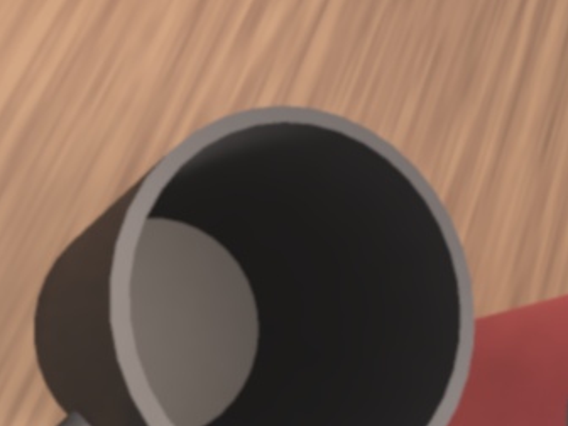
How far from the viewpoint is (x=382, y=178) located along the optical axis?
14.4 cm

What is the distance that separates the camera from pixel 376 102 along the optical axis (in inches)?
10.26

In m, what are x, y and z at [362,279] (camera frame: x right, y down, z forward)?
(0.017, 0.015, 0.168)

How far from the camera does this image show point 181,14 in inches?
9.25

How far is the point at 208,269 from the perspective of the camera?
0.218 m

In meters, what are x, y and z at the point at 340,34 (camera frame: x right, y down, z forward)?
(0.019, -0.062, 0.260)

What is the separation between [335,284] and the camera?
0.179 metres

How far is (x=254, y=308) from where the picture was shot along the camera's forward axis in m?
0.222

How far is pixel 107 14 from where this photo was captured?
224 mm

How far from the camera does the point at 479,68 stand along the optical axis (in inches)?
11.16
